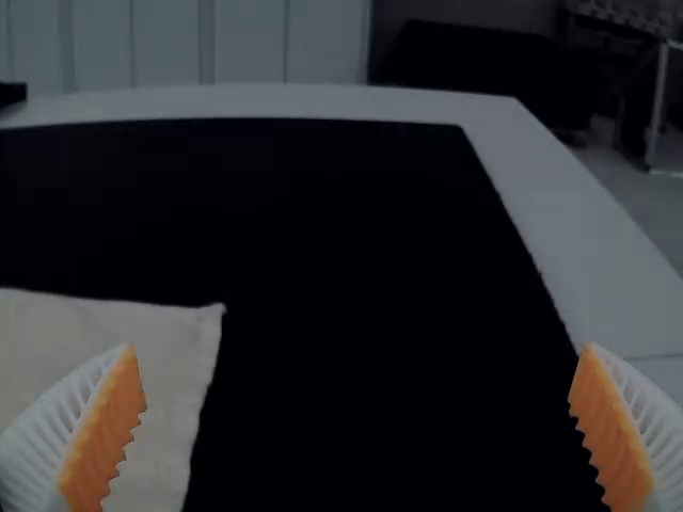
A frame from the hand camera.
More than 2 ft between the camera and the point at (x=181, y=393)?
[A] No
[B] Yes
A
What is the depth value of the point at (x=61, y=69)?
[A] 10 ft
[B] 5 ft
A
Looking at this photo, is the point at (x=114, y=109) farther from the camera than the point at (x=142, y=468)?
[A] Yes
[B] No
A
What's the spatial distance between the point at (x=142, y=468) and the point at (x=61, y=69)?
[A] 7 ft
[B] 12 ft
B
How far is the point at (x=77, y=84) from where the picture was taken?
[A] 6 ft
[B] 3 ft
[C] 10 ft
[D] 18 ft
C
Estimate the camera's range to the point at (x=668, y=159).
[A] 6 ft
[B] 9 ft
[C] 14 ft
[D] 4 ft
B
What's the z-distance of the point at (x=284, y=43) from the camera?
[A] 10 ft
[B] 5 ft
[C] 3 ft
A
